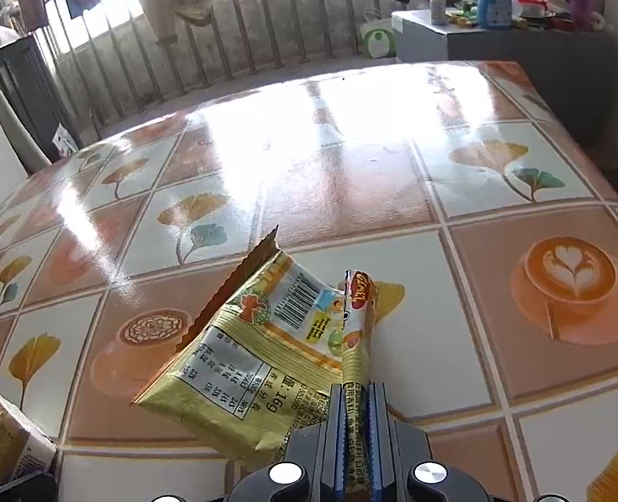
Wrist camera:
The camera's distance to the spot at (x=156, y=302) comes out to 19.0 cm.
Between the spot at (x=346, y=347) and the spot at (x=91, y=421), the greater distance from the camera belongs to the spot at (x=91, y=421).
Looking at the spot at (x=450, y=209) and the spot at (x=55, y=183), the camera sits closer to the spot at (x=450, y=209).
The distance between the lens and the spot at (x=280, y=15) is 188.8 cm.
